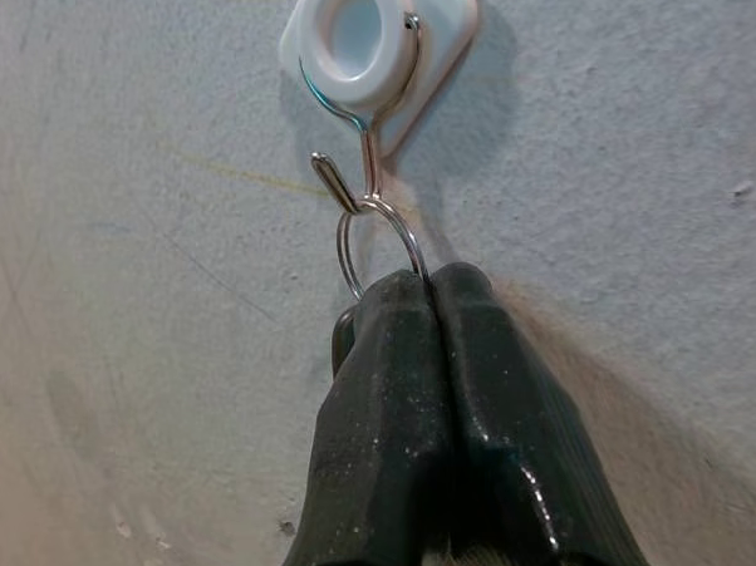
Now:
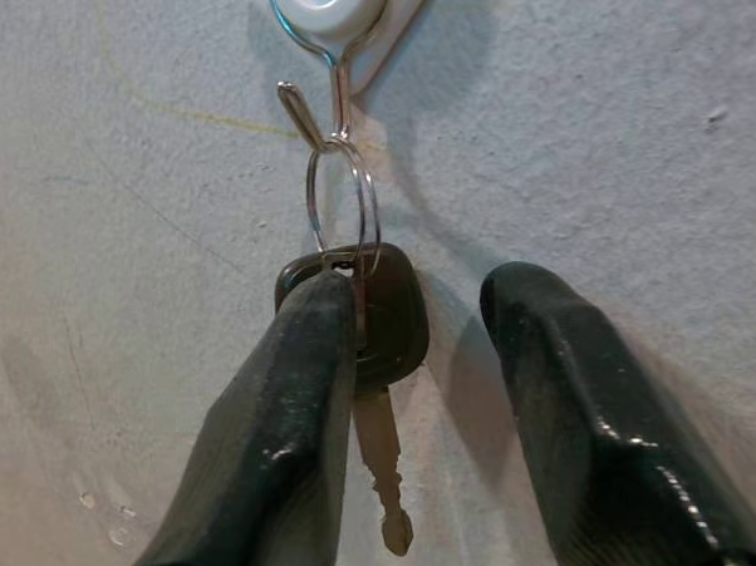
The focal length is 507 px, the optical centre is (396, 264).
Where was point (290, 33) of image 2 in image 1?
[321, 101]
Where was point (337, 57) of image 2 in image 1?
[366, 122]
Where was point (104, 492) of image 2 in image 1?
[141, 524]
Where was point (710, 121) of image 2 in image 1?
[735, 195]
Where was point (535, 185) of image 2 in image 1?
[560, 250]
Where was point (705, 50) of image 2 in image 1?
[727, 127]
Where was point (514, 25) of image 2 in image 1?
[536, 98]
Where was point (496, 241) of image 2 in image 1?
[522, 303]
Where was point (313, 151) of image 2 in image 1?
[344, 212]
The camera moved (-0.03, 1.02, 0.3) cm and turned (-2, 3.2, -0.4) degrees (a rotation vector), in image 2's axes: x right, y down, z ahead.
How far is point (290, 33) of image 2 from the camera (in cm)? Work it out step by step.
In image 1: (321, 101)
Lens distortion: small
Corrected for the turn = (321, 101) rotated by (2, -3.2, 0.4) degrees = (292, 79)
Shift in y = 79 − 33 = 46 px
Pixels from centre = 79 − 264 = -185 px
Depth = (focal length × move down − pixels from centre × move ahead) / shift = (507 × 1.02 − (-185) × 0.3) / 46 = (517.14 − (-55.5)) / 46 = 572.64 / 46 = 12.4 cm
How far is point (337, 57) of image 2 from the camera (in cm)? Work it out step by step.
In image 1: (366, 122)
Lens distortion: small
Corrected for the turn = (366, 122) rotated by (2, -3.2, 0.4) degrees = (338, 102)
Shift in y = 102 − 57 = 45 px
Pixels from centre = 102 − 264 = -162 px
Depth = (focal length × move down − pixels from centre × move ahead) / shift = (507 × 1.02 − (-162) × 0.3) / 45 = (517.14 − (-48.6)) / 45 = 565.74 / 45 = 12.6 cm
